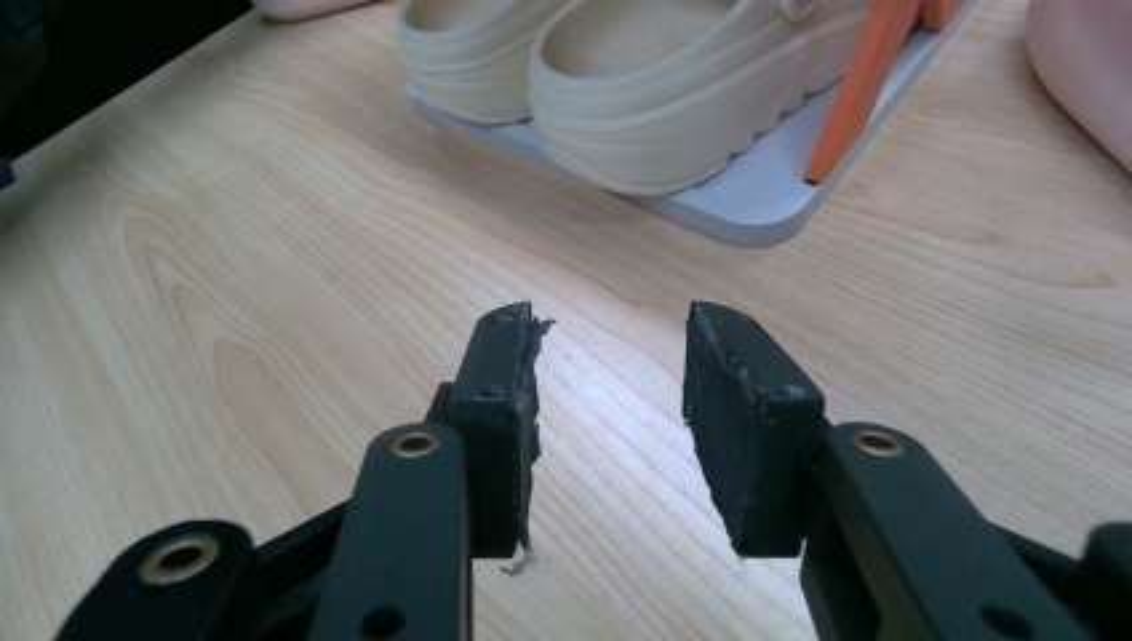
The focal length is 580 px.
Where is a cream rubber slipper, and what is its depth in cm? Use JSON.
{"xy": [671, 76], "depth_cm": 20.1}
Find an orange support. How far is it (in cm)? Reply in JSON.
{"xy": [890, 33], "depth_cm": 20.0}
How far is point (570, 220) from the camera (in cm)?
25.9
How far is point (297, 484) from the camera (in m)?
0.215
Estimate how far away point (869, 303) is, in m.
0.203
